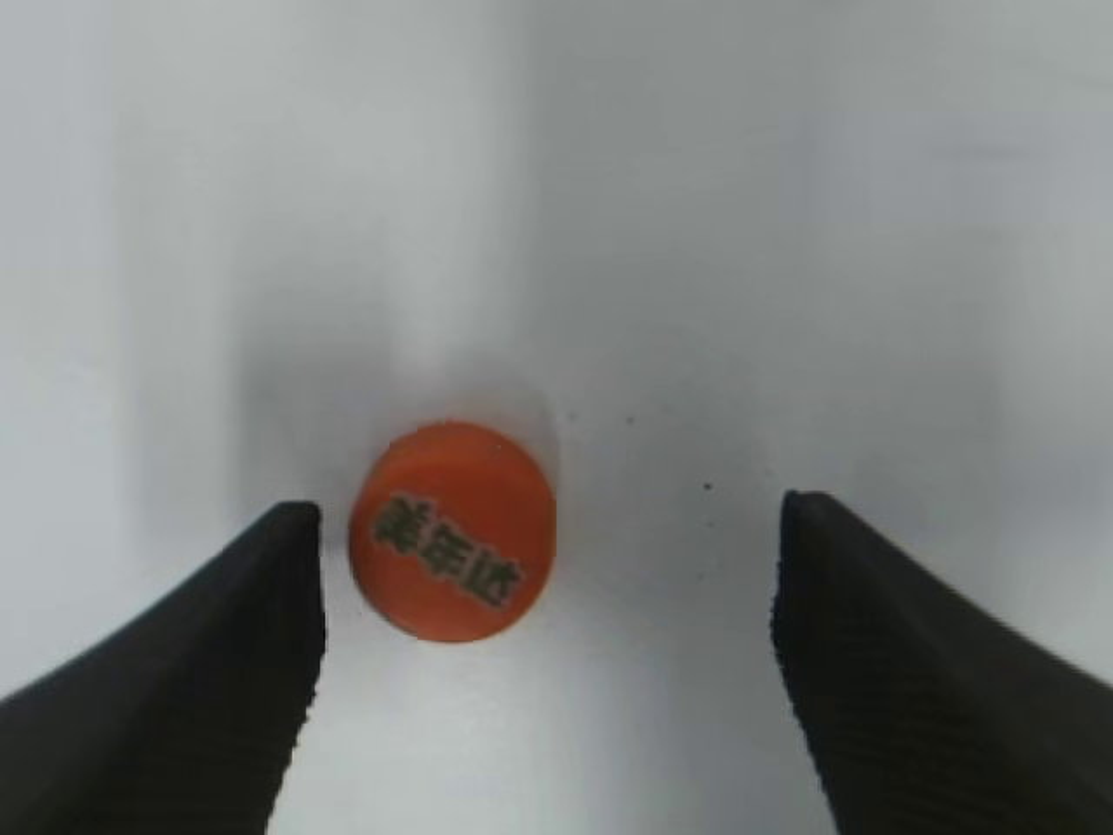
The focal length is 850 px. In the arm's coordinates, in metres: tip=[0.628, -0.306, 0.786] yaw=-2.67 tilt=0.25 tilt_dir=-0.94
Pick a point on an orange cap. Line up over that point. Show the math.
Orange cap: pixel (454, 531)
Spot straight below the gripper: (552, 565)
Error right in the image: about -0.012 m
Error up in the image: about 0.010 m
Image right, in the arm's axes = (cos(yaw), sin(yaw)) = (cos(-2.67), sin(-2.67)) = (-0.891, -0.454)
Image up, in the arm's axes = (-sin(yaw), cos(yaw)) = (0.454, -0.891)
Move = error right * image right + error up * image up = -0.012 * (-0.891, -0.454) + 0.010 * (0.454, -0.891) = (0.015, -0.003) m
New position = tip + move = (0.628, -0.306) + (0.015, -0.003) = (0.643, -0.309) m
Length of the move = sqrt(0.015^2 + (-0.003)^2) = 0.015 m
Lined up already (within 0.02 m)? 0.015 < 0.02, so yes
